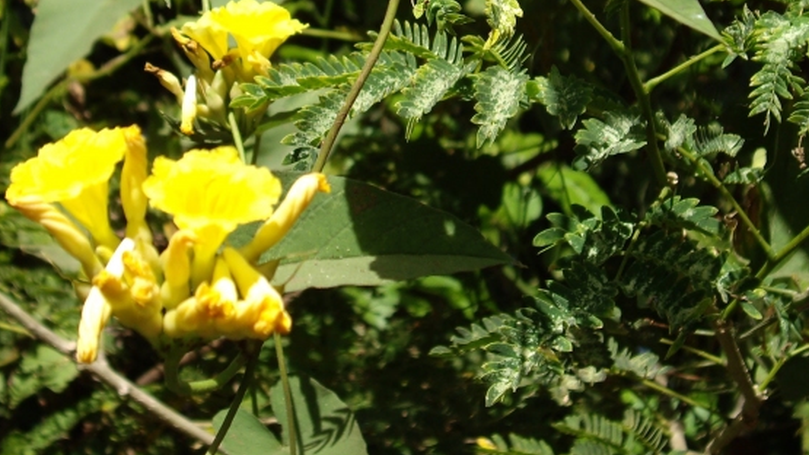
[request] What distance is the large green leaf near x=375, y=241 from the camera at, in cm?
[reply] 38.2
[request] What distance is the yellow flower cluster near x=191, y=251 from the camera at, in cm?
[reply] 36.8
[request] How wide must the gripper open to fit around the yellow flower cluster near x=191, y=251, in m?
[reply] 0.066
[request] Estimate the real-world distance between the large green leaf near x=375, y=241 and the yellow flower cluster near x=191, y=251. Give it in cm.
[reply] 4.3
